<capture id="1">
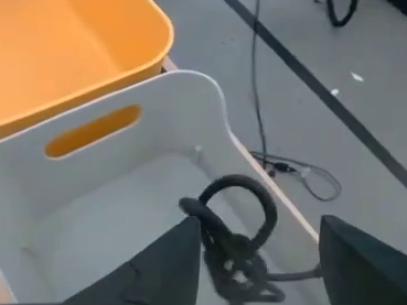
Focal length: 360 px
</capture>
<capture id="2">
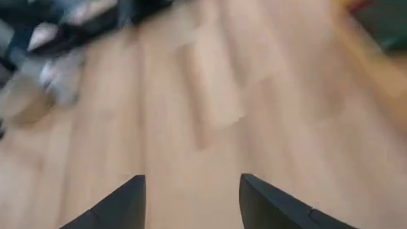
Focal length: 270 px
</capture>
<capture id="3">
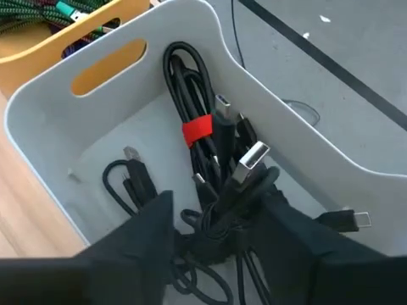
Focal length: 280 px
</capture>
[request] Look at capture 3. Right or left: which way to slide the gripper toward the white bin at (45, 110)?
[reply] Left.
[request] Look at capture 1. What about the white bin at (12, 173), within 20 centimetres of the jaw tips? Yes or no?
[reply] Yes.
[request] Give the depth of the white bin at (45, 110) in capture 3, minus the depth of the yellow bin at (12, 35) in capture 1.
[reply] -13 centimetres.
